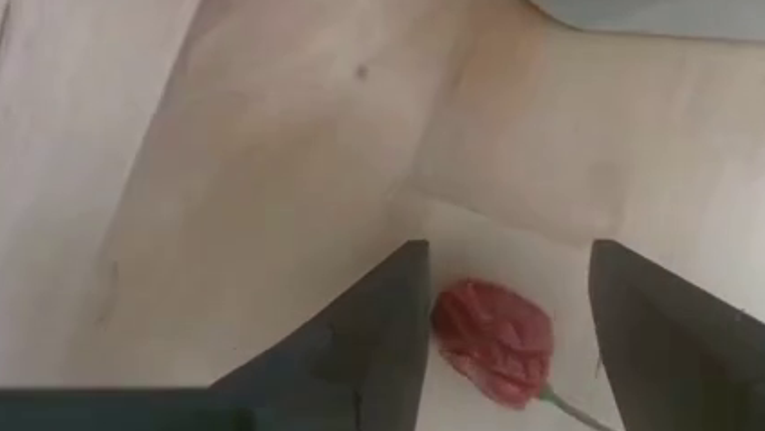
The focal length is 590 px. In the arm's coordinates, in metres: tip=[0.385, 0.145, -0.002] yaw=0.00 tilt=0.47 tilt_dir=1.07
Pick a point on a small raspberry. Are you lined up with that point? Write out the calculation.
Small raspberry: pixel (495, 339)
Where the gripper would land: (504, 252)
Gap right in the image: about -0.003 m
Gap up in the image: about -0.016 m
Image right, in the arm's axes = (cos(yaw), sin(yaw)) = (cos(0.00), sin(0.00)) = (1.000, 0.000)
Image up, in the arm's axes = (-sin(yaw), cos(yaw)) = (0.000, 1.000)
Move = gap right * image right + gap up * image up = -0.003 * (1.000, 0.000) + (-0.016) * (0.000, 1.000) = (-0.003, -0.016) m
Goal = tip + move = (0.385, 0.145) + (-0.003, -0.016) = (0.382, 0.129) m
Distance to move = sqrt((-0.003)^2 + (-0.016)^2) = 0.016 m
Lined up (within 0.02 m)? 0.016 < 0.02, so yes
